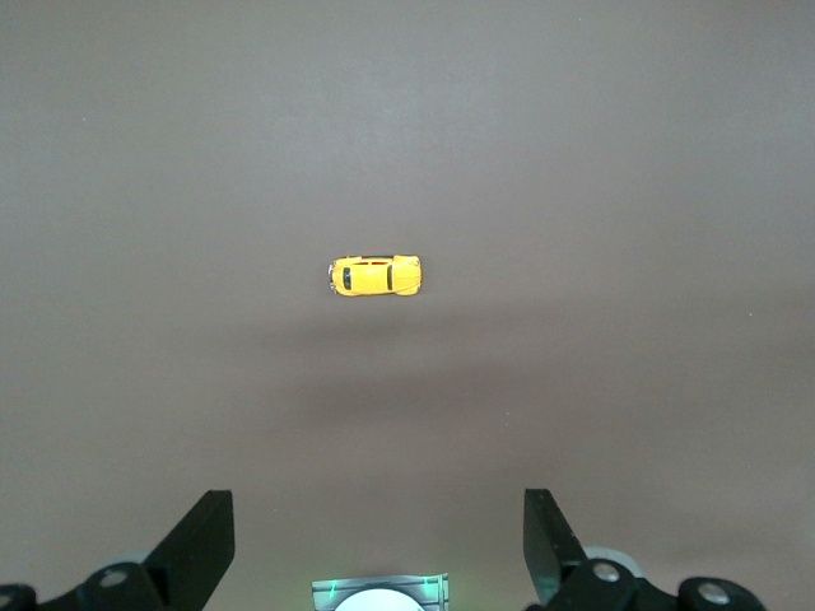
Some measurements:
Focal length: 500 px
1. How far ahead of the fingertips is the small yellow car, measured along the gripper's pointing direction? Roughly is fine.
0.42 m
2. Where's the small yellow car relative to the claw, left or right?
left
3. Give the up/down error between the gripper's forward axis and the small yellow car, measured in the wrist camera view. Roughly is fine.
up 0.07 m
